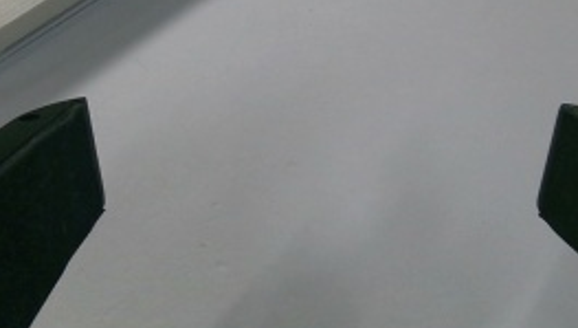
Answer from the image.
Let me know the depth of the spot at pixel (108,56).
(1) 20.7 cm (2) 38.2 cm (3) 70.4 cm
(1) 20.7 cm
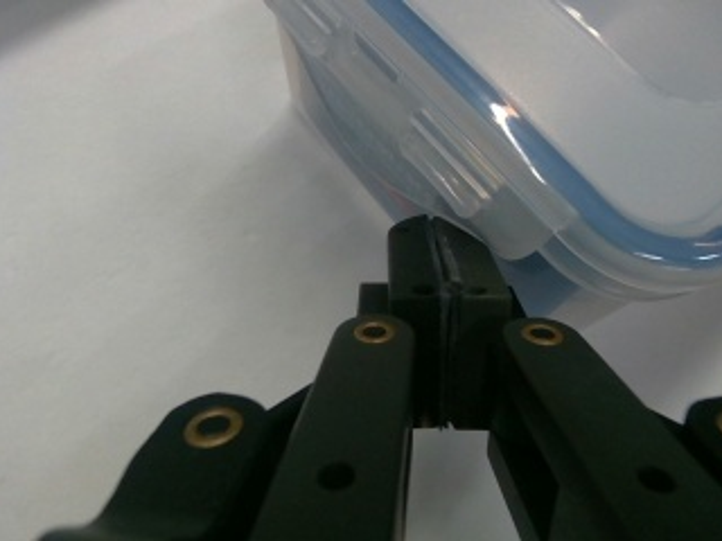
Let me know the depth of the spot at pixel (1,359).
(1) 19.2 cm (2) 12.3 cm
(2) 12.3 cm
